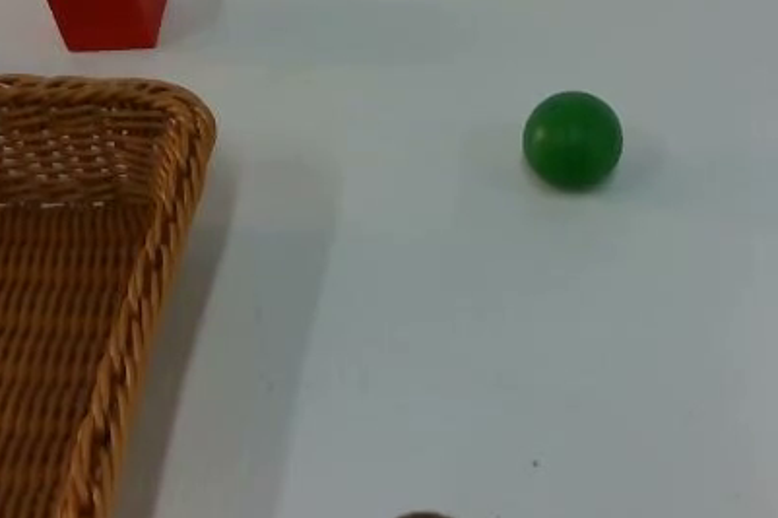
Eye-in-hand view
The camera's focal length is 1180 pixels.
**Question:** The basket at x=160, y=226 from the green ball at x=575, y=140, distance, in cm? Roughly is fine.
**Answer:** 18

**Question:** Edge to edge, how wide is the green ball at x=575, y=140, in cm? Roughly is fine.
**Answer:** 4

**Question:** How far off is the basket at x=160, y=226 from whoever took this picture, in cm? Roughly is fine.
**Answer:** 46

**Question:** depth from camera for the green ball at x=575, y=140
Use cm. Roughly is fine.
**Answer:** 52

